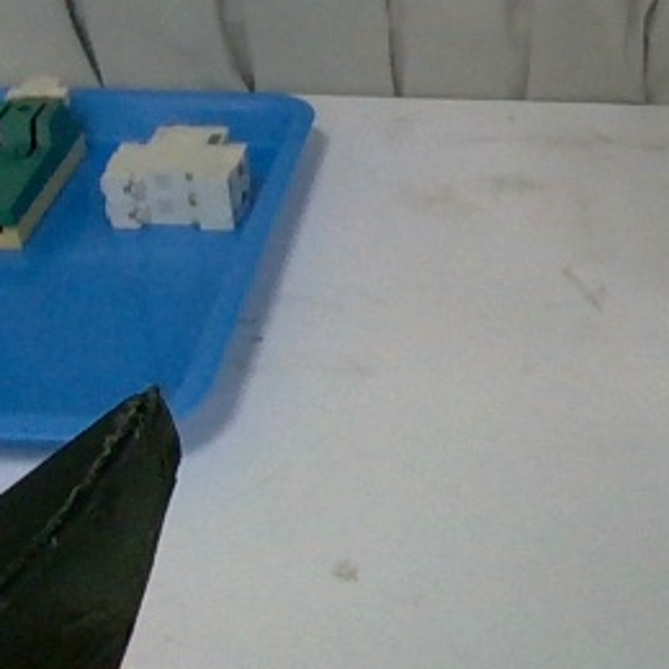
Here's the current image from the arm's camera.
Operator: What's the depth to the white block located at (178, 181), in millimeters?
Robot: 600 mm
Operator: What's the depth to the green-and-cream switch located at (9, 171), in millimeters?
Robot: 609 mm
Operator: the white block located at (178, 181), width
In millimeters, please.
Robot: 83 mm
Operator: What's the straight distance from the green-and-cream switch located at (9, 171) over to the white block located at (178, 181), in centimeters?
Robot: 10.5 cm
